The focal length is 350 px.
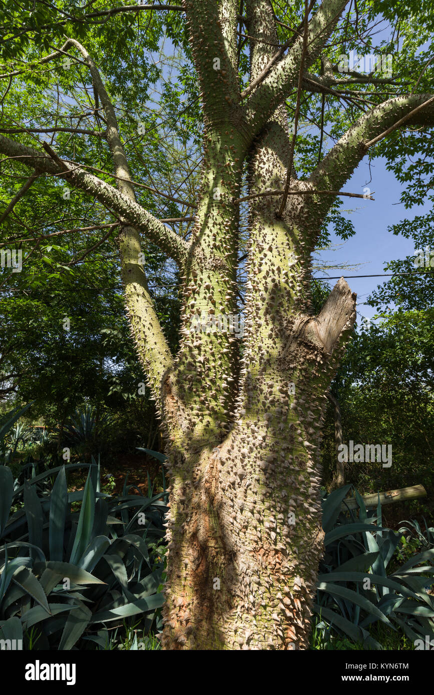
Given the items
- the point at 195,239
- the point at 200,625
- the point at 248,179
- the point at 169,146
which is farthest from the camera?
the point at 169,146

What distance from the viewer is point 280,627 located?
1318 millimetres

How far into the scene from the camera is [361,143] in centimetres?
212

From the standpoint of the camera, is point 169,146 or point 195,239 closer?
point 195,239

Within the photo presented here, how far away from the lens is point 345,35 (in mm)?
3592

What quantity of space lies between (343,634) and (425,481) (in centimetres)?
386

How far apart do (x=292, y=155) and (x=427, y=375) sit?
5.46 metres

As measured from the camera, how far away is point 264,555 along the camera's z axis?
1383mm

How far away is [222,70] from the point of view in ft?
6.99

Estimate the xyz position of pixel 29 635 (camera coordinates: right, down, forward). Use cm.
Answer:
(-102, 156, 190)

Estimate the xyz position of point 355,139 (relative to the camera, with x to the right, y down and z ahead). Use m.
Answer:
(0.84, -1.27, 2.13)

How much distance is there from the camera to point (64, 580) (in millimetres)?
2059

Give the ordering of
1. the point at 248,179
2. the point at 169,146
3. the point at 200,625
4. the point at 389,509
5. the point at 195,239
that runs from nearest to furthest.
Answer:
the point at 200,625 → the point at 195,239 → the point at 248,179 → the point at 389,509 → the point at 169,146

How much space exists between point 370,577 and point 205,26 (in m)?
3.68

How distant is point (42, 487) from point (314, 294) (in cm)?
523

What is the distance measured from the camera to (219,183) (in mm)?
2078

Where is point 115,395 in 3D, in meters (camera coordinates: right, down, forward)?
(-2.07, 0.98, 7.12)

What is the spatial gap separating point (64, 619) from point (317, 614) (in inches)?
61.6

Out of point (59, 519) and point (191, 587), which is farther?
point (59, 519)

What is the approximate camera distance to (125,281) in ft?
8.00

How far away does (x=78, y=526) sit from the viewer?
241 centimetres

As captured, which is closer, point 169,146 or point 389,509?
point 389,509

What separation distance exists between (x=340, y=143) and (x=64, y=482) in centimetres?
300
